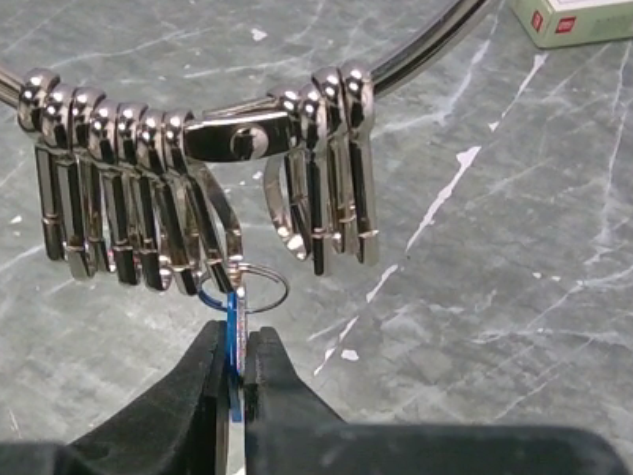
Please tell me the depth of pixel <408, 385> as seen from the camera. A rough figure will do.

31 cm

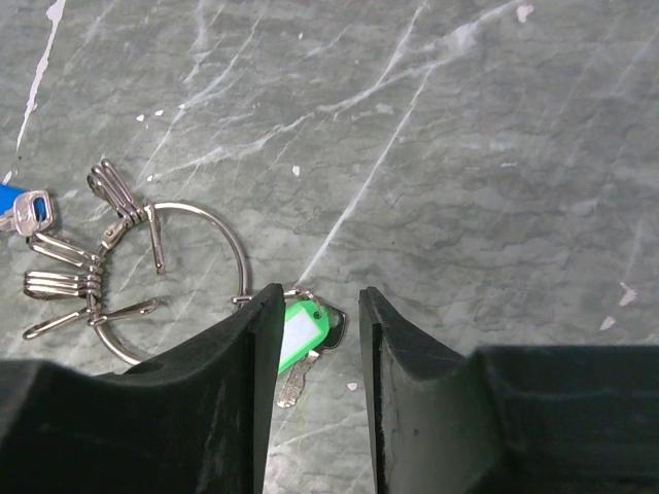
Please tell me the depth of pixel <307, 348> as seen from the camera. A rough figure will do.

18 cm

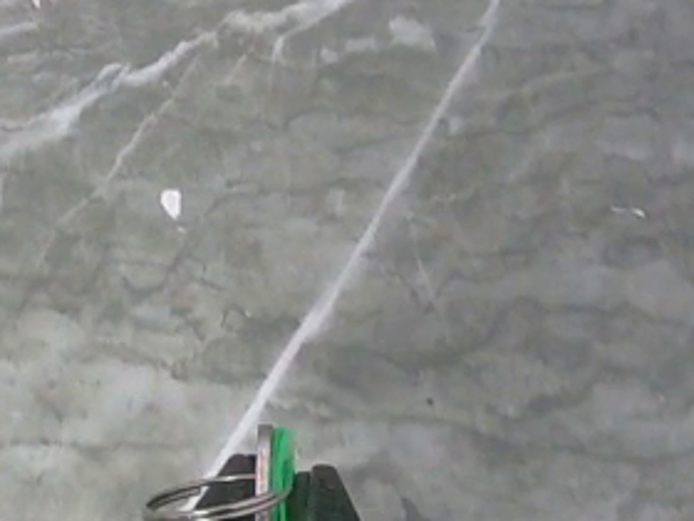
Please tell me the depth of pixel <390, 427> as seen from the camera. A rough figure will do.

18 cm

